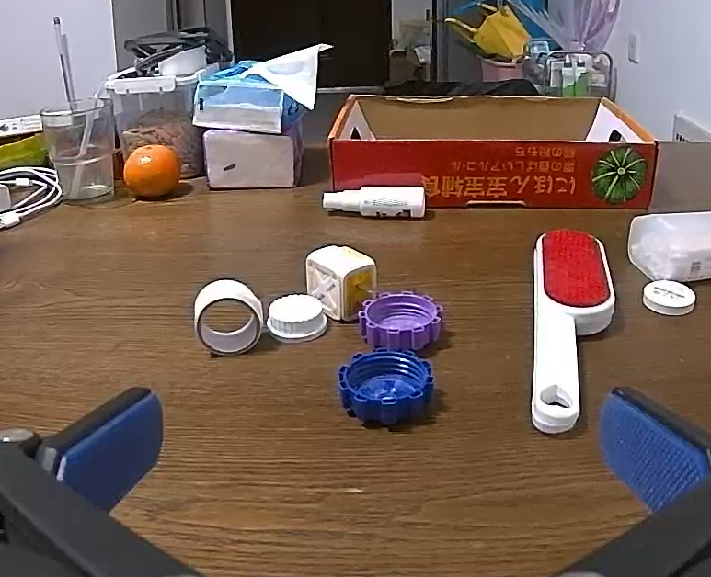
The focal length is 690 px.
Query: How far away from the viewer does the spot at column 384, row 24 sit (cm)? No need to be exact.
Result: 475
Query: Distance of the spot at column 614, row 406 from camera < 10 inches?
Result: Yes
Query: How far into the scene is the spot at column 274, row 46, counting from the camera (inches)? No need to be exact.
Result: 191
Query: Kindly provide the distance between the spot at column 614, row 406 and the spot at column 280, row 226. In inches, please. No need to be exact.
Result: 21
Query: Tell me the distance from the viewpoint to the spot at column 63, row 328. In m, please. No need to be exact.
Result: 0.48
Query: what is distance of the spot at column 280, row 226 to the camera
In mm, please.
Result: 649
